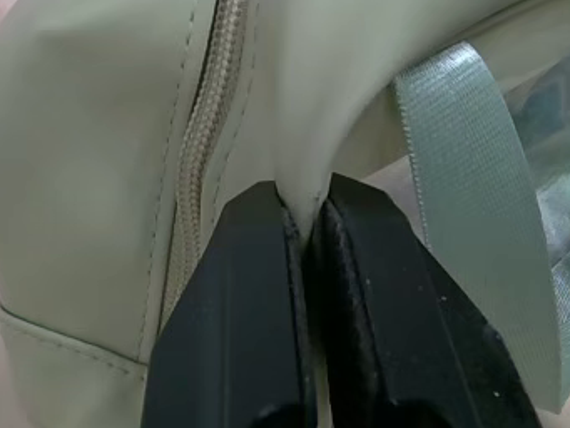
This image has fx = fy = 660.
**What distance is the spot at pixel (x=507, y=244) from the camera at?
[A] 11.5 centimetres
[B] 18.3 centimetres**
[A]

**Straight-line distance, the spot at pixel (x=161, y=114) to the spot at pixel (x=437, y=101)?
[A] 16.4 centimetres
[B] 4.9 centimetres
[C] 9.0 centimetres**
[B]

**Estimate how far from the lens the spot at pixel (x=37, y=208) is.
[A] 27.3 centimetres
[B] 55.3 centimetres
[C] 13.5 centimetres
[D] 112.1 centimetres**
[C]

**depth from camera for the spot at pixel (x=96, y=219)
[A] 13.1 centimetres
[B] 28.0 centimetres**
[A]

